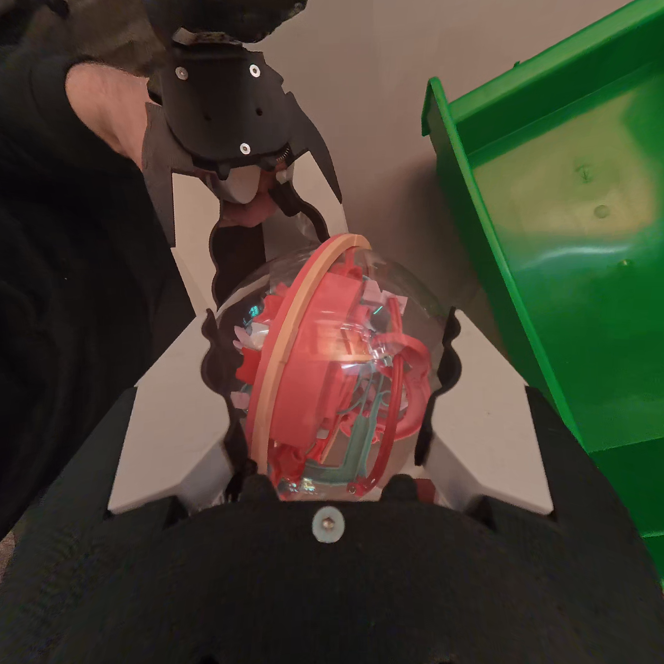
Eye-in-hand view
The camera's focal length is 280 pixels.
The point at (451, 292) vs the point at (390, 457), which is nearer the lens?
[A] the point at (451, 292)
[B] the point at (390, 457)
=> [B]
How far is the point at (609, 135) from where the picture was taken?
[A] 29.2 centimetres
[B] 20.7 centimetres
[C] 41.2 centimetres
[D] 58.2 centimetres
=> [B]
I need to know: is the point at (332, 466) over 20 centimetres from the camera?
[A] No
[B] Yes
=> [A]
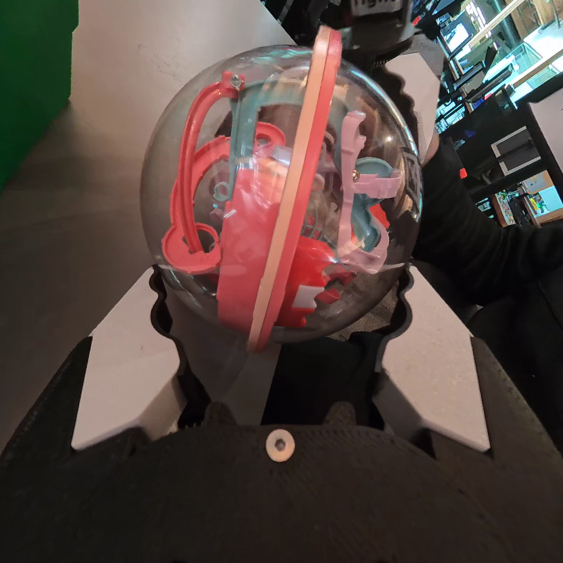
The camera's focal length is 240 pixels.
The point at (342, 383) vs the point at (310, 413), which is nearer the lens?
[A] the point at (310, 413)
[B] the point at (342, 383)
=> [A]
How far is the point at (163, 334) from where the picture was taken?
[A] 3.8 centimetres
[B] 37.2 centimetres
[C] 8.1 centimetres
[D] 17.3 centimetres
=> [C]
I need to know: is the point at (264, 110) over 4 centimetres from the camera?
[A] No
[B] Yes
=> [B]
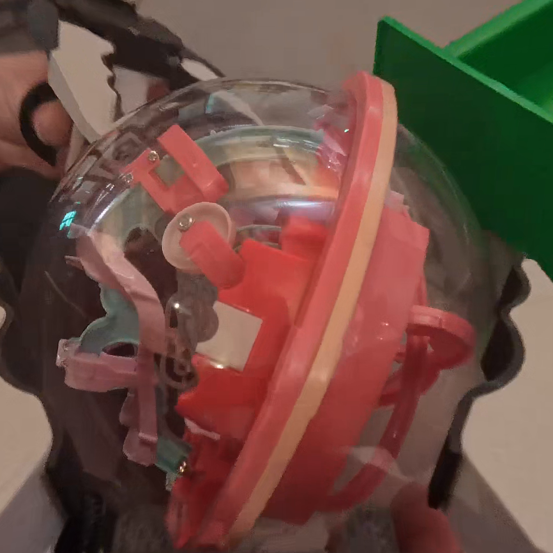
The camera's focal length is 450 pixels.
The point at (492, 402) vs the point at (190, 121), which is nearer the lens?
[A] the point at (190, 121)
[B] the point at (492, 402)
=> [B]
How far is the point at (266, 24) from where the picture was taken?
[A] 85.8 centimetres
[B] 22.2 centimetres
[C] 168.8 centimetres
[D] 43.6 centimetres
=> [D]
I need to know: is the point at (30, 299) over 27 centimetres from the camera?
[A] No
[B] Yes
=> [A]
